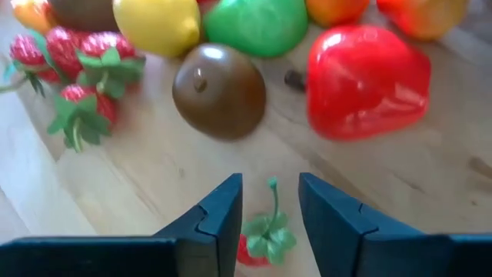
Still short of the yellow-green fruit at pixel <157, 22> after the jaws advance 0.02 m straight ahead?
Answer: Yes
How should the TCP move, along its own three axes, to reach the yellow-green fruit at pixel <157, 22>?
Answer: Left 0.058 m / up 0.066 m / forward 0.043 m
